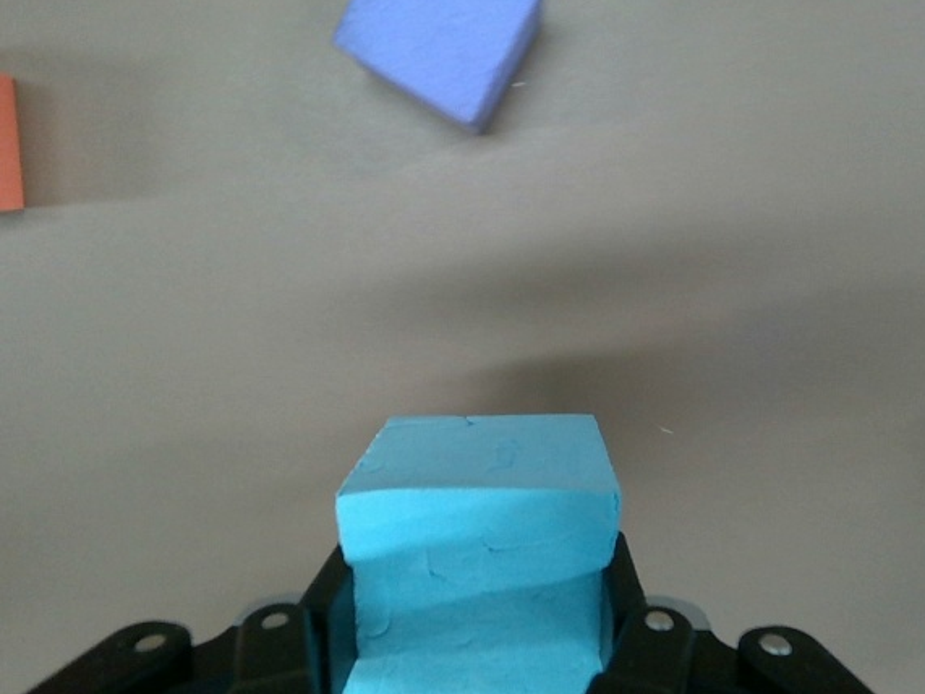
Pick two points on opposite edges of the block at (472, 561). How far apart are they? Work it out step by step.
Actual size ≈ 5.7 cm
Opposite edges: (347, 561), (609, 561)
Size in the image = 609 - 347 = 262 px
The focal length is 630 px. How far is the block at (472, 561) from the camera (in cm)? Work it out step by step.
Distance from the camera = focal length × actual size / size in the image = 630 × 5.7 / 262 = 13.7 cm
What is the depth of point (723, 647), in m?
0.12
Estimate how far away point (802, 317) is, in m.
0.32
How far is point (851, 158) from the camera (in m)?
0.30
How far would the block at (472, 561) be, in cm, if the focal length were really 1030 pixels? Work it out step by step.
Distance from the camera = focal length × actual size / size in the image = 1030 × 5.7 / 262 = 22.4 cm
